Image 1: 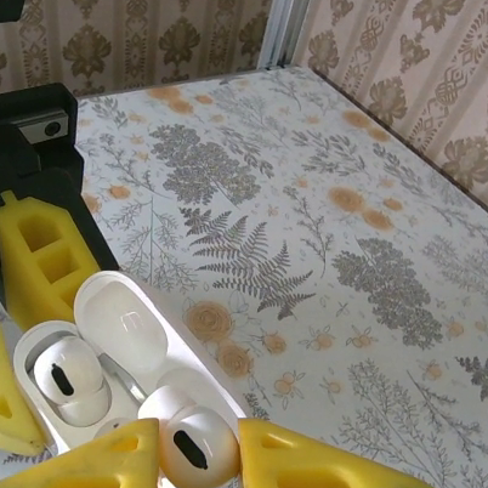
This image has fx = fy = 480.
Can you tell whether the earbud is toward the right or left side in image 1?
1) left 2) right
1) left
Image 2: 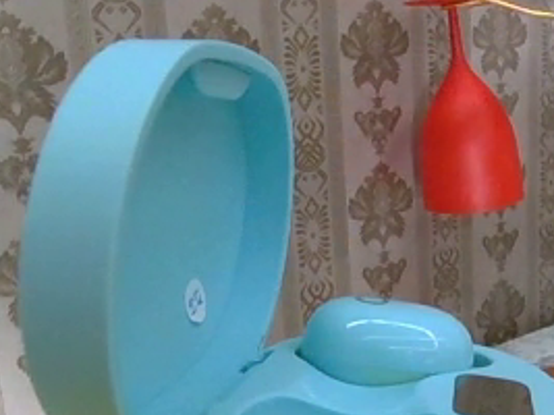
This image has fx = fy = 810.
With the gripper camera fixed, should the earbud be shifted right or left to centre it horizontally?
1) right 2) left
2) left
